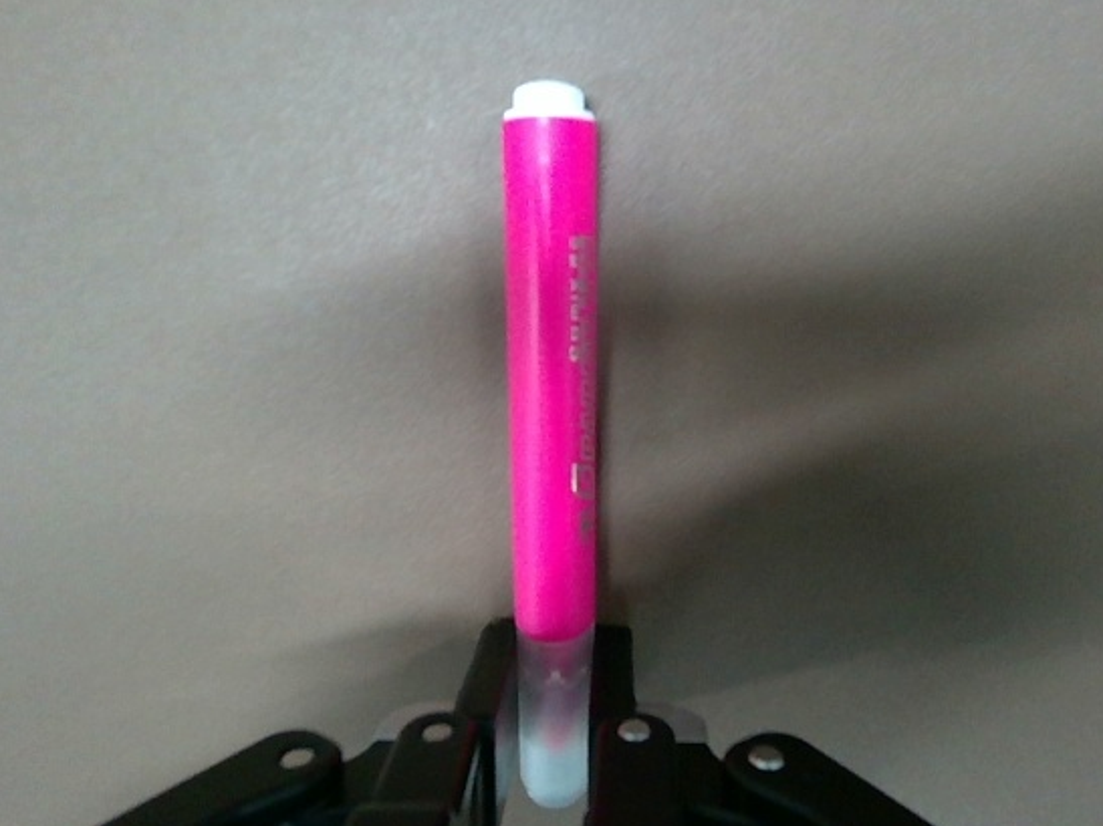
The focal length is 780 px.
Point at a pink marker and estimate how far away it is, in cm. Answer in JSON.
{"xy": [549, 127], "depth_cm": 11.9}
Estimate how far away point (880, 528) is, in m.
0.149
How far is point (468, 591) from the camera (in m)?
0.153
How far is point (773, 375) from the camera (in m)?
0.141
